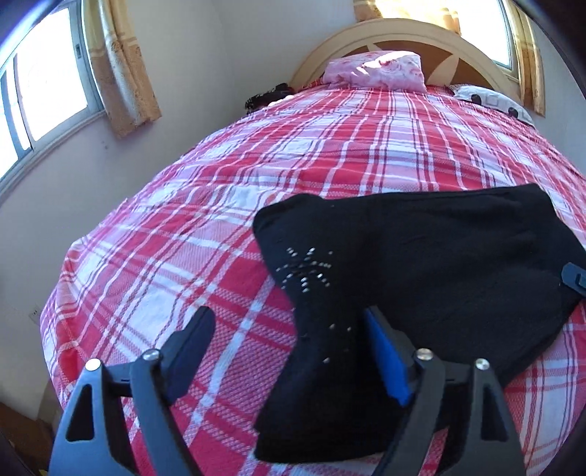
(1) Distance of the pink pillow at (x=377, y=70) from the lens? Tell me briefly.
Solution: Looks like 777 mm.
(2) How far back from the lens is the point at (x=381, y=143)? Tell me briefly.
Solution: It's about 298 mm away.
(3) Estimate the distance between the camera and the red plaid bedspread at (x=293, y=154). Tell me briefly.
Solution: It's about 316 mm away.
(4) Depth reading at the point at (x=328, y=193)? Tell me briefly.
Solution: 228 mm.
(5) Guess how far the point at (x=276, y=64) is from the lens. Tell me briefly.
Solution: Roughly 1327 mm.
